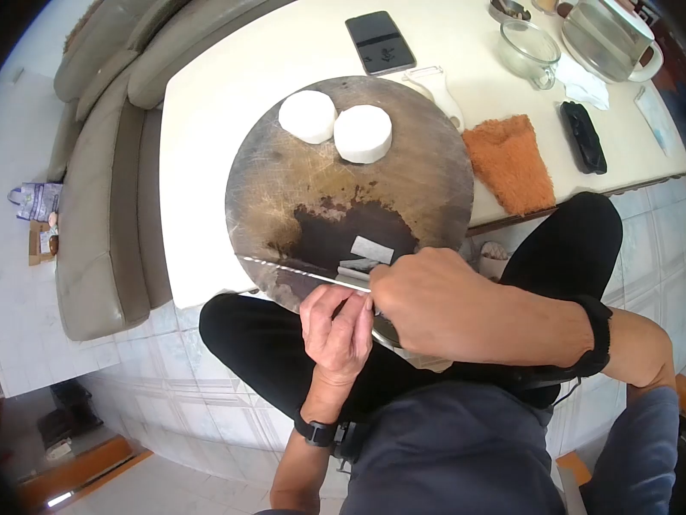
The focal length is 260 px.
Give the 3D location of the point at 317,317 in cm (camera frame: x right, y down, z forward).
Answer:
(-2.5, 5.6, 24.4)

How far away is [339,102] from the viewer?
0.966 ft

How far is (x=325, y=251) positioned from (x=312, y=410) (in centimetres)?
20.0

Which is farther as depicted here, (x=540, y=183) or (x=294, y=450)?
(x=294, y=450)

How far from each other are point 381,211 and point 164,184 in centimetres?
45.1

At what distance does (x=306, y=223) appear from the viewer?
0.302 meters

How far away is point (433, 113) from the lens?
0.860 ft

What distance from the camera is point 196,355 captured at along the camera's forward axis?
999mm

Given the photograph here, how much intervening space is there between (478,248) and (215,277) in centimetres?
69.0

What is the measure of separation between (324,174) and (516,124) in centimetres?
25.2

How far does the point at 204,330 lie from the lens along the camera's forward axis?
341mm

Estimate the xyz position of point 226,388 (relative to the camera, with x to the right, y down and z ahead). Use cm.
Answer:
(-51.5, 56.1, 96.6)

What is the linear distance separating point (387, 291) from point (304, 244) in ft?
0.507

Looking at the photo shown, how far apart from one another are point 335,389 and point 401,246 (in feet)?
0.606

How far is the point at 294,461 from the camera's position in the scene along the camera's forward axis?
0.877 feet

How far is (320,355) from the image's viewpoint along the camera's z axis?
0.251 m

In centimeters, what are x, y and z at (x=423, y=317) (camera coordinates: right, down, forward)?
(5.2, 3.8, 16.0)

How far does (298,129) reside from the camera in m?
0.274

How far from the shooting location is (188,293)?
0.410 metres

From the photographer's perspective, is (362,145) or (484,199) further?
(484,199)
